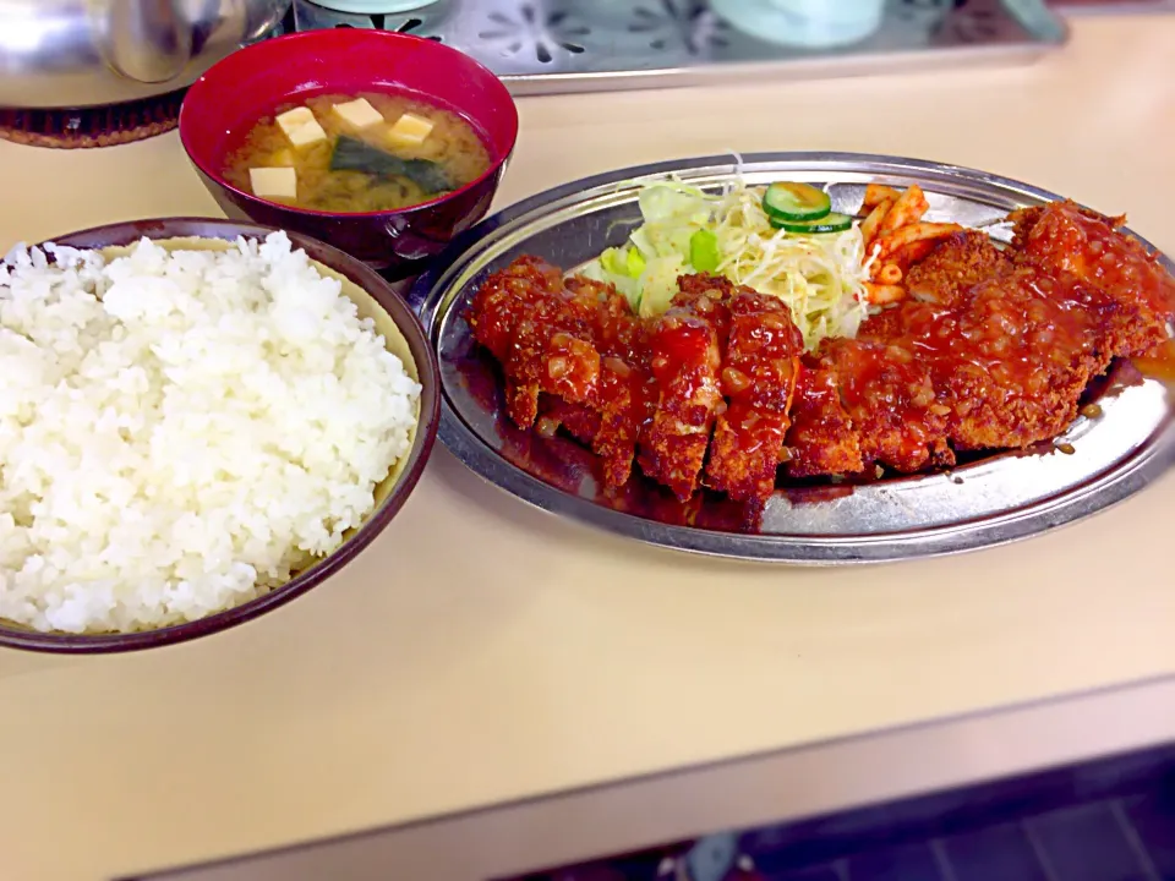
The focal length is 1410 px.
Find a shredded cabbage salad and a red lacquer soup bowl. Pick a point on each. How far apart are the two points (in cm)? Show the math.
Shredded cabbage salad: pixel (737, 256), depth ~ 50.9 cm
Red lacquer soup bowl: pixel (349, 75), depth ~ 51.5 cm
Offset across the image ~ 15.7 cm
Depth offset = 51.5 - 50.9 = 0.6 cm
Distance = sqrt(offset across the image**2 + depth offset**2) = sqrt(15.7**2 + 0.6**2) = 15.7 cm
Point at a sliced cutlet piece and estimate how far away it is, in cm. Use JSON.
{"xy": [754, 395], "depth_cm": 42.8}
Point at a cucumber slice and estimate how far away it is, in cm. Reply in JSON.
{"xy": [814, 225], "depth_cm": 51.4}
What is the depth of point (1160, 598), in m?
0.436
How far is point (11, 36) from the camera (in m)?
0.470
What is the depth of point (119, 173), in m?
0.532
